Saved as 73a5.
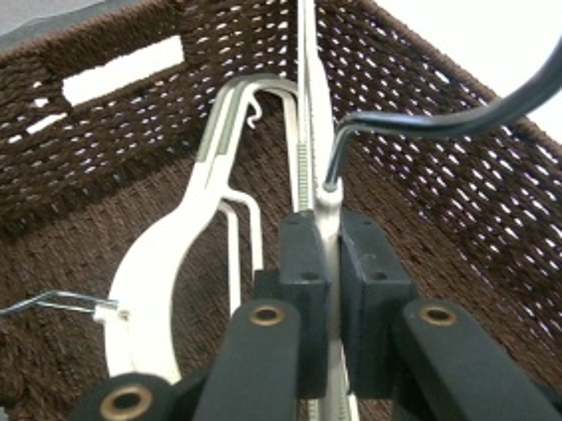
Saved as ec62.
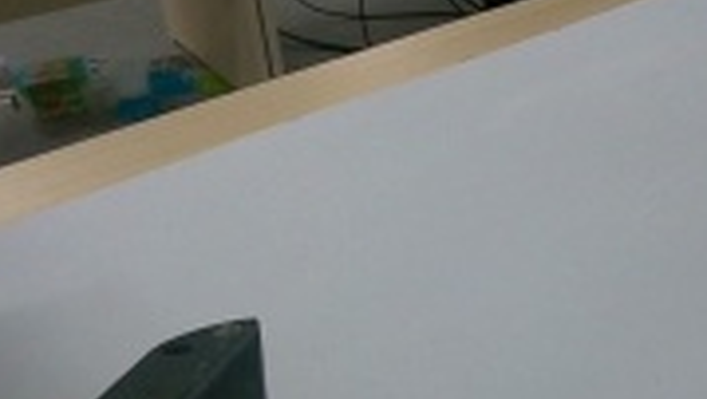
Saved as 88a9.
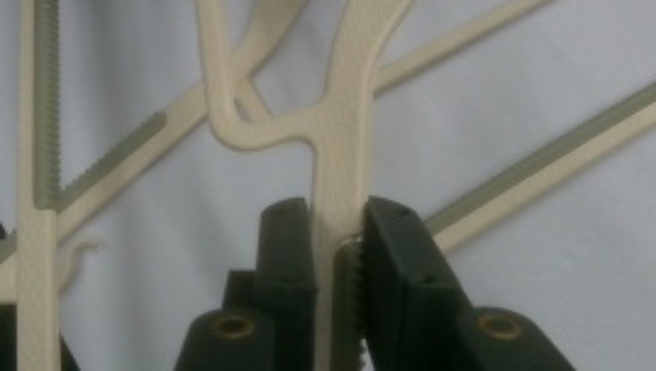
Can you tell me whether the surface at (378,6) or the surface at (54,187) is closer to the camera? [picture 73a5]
The surface at (378,6) is nearer.
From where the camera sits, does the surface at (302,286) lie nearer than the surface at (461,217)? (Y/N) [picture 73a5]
Y
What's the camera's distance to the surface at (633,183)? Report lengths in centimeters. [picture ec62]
Close to 41.3 cm.
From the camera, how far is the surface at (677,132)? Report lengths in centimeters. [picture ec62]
About 44.8 cm from the camera.
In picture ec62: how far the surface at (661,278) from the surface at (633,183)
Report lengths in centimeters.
Straight line: 7.5 cm.
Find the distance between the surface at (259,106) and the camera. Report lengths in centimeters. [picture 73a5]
Looks like 36.1 cm.
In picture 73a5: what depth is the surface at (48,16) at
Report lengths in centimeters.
I'd estimate 136.7 cm.
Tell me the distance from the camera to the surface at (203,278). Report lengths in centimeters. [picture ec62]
The surface at (203,278) sits about 39.4 cm away.
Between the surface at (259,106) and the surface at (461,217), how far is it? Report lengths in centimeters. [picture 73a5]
About 18.3 cm.
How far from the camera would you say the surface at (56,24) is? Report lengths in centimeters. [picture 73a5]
I'd say 135.1 cm.
